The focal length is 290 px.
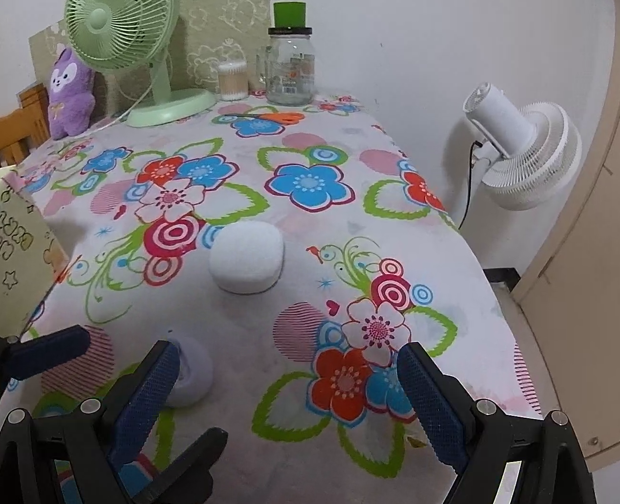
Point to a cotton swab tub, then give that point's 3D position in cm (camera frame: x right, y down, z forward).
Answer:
(233, 78), at (-13.5, -32.1, 46.1)

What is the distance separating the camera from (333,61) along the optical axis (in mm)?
521

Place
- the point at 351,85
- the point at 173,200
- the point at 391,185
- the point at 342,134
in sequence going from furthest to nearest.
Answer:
the point at 351,85 > the point at 342,134 > the point at 391,185 > the point at 173,200

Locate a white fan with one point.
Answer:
(523,148)

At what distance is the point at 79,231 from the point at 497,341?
0.346 meters

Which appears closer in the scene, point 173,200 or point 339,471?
point 339,471

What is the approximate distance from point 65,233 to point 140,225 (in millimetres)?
91

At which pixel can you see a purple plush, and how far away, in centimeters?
(68, 95), 37.5 centimeters

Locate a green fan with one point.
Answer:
(119, 18)

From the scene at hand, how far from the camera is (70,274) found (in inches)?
6.79

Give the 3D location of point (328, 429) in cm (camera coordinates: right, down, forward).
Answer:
(1.0, 8.2, 11.9)

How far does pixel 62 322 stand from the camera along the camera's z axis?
0.471ft

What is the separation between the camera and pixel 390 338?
0.155 meters

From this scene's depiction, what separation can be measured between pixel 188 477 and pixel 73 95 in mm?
664

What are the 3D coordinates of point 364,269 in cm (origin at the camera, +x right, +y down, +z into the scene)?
(3.6, 1.1, 19.3)

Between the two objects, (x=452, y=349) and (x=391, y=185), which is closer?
(x=452, y=349)

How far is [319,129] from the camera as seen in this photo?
1.219ft

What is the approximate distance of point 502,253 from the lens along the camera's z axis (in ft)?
3.320

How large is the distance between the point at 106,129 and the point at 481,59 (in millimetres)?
830

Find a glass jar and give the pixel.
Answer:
(291, 66)

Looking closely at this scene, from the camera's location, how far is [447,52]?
499 mm

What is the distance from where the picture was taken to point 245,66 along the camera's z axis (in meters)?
0.456
